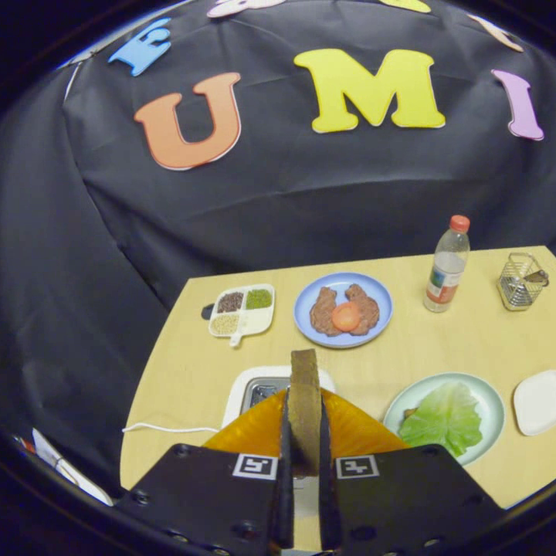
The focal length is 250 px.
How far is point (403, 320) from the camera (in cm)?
48.5
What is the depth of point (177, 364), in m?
0.453
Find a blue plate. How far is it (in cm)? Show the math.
Position in the image: (336, 280)
Endpoints: (294, 310), (391, 310)
Size in pixels = 391 − 294 = 97 px
Physical size ≈ 20.4 cm
Depth = focal length × physical size ÷ size in pixels = 250 × 20.4 ÷ 97 = 52.6 cm
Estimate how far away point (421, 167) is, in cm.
55.8
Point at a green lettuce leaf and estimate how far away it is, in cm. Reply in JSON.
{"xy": [442, 423], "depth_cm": 27.8}
